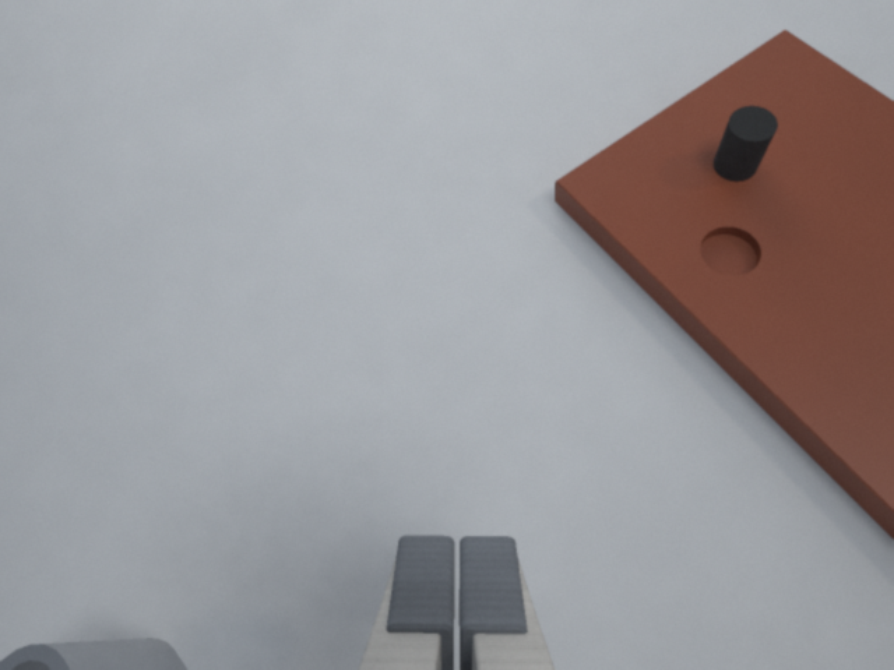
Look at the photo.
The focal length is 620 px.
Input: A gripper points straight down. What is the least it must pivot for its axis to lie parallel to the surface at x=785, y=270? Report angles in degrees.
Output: 90°
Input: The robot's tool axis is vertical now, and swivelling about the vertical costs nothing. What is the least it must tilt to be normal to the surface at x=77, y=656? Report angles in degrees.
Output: 90°
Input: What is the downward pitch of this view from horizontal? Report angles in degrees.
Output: 64°
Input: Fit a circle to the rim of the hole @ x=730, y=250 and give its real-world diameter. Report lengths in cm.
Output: 2 centimeters
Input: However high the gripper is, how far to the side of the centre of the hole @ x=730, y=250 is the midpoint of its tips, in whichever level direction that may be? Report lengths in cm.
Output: 13 centimeters
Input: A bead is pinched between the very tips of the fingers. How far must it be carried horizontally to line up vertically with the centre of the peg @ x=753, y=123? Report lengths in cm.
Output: 16 centimeters
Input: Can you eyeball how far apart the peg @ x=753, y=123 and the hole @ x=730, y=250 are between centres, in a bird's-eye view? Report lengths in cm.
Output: 4 centimeters
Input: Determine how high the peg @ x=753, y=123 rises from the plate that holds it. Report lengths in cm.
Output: 2 centimeters
